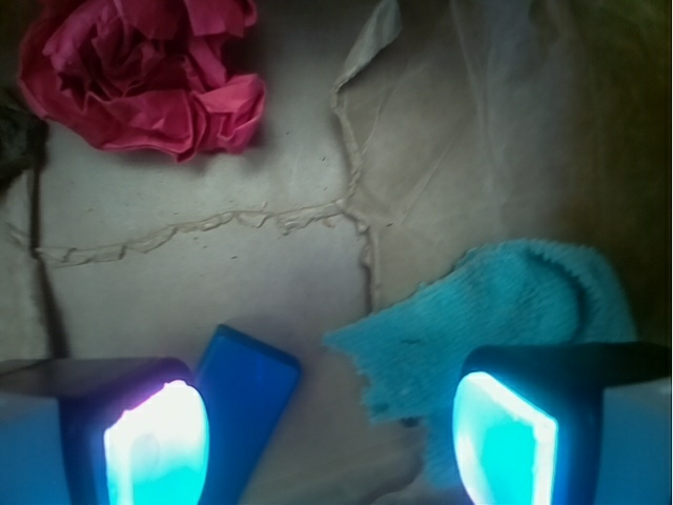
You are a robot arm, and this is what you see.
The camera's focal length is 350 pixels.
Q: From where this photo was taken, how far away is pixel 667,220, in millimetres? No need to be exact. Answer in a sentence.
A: The camera is 93 millimetres from pixel 667,220.
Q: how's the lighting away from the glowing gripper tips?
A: pretty dim
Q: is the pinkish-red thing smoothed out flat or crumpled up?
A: crumpled up
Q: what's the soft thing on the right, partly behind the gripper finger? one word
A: cloth
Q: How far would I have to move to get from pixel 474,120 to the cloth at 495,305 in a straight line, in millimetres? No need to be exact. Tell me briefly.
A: Just about 69 millimetres.
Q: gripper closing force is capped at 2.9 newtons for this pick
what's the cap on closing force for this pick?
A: 2.9 newtons
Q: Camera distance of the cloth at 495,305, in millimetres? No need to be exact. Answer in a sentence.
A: It's 109 millimetres away.
